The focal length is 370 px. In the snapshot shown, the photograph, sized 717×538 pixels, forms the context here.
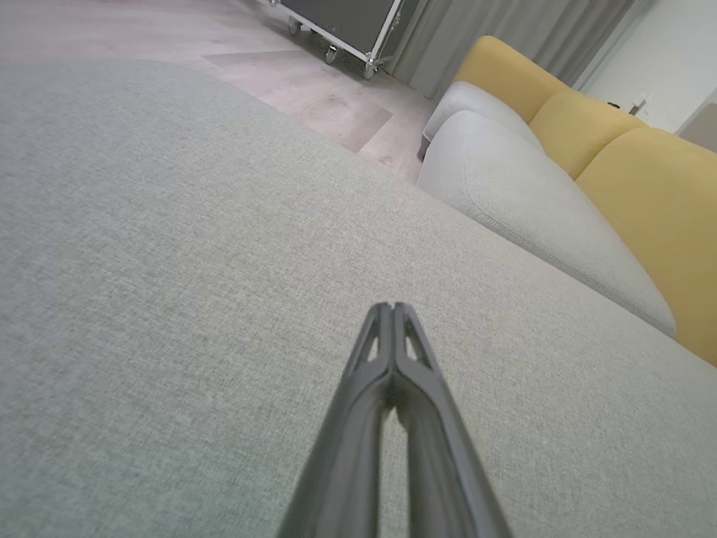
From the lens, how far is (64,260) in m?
0.168

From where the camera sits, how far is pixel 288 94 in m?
1.649

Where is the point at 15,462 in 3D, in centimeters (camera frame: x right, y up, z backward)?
(-10.7, -6.1, -11.4)

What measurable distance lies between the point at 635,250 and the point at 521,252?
2.596 ft

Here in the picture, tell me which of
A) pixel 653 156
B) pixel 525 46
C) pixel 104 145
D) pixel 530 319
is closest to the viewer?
pixel 104 145

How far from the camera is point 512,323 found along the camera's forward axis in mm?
275

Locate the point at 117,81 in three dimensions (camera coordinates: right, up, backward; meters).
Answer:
(-0.199, 0.155, -0.317)

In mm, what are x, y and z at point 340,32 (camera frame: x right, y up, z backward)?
(-106, 1474, -2324)

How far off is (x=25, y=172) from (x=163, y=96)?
163 mm

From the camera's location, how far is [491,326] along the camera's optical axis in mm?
261

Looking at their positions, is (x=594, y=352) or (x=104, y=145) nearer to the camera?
(x=104, y=145)

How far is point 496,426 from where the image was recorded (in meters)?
0.197

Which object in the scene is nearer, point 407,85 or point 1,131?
point 1,131

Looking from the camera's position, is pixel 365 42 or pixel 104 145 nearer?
pixel 104 145

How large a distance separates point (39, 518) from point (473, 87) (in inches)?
100.99

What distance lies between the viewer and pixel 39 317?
0.482 ft

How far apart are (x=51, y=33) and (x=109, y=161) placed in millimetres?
1321

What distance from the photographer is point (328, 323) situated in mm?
201

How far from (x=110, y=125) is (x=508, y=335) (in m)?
0.314

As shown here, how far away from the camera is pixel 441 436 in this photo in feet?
0.202

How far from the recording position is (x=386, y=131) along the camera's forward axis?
1.936 meters

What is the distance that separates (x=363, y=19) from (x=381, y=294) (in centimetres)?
253.4

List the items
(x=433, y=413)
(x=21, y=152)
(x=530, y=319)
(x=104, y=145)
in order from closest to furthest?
(x=433, y=413) < (x=21, y=152) < (x=104, y=145) < (x=530, y=319)
